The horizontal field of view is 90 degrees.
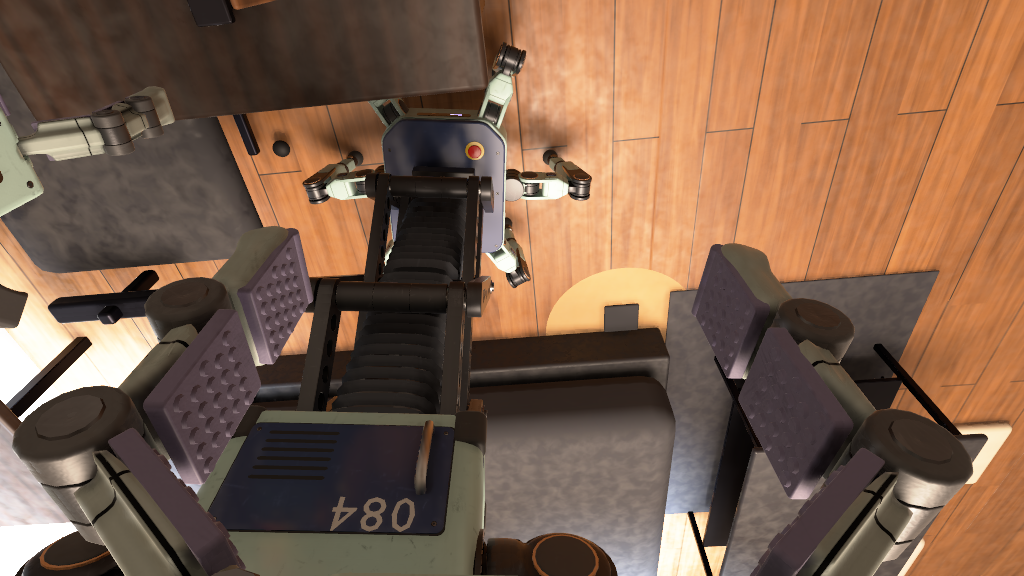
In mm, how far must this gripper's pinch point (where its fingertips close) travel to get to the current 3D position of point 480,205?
1154

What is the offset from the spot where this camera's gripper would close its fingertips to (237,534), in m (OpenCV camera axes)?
(-0.246, 0.228, 0.324)

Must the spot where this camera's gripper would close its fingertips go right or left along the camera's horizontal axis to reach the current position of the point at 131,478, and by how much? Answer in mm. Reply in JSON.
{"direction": "left", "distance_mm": 52}

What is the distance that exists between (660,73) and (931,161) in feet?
3.050

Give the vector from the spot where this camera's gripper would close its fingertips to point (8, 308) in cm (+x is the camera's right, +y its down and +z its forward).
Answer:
(-29.8, 1.7, 16.6)

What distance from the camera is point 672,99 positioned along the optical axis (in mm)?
1503

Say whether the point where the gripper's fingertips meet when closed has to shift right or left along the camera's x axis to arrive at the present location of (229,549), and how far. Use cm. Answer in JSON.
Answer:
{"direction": "left", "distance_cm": 3.5}

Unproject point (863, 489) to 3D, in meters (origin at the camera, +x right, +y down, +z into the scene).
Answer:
(0.052, 0.030, 0.076)

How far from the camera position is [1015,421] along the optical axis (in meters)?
2.309

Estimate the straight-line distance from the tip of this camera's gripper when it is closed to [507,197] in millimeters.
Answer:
1268

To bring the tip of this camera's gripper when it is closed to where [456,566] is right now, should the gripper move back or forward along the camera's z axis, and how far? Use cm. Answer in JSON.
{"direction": "forward", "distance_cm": 31.1}

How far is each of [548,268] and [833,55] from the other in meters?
1.042

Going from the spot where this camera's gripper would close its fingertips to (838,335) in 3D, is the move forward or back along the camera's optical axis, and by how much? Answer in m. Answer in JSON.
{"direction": "back", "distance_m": 0.037}

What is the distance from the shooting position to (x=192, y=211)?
1.078 m

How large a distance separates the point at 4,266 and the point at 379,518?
2.177 m

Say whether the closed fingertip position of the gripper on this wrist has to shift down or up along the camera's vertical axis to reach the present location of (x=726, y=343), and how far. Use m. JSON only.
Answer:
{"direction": "down", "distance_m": 0.018}

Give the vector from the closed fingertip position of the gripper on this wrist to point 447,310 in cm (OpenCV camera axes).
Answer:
(-8.9, 3.6, 58.0)

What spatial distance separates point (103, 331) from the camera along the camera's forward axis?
200.2cm

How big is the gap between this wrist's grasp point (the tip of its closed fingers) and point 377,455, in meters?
0.457

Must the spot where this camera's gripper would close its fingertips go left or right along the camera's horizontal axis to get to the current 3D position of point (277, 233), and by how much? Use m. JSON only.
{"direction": "left", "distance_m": 0.056}
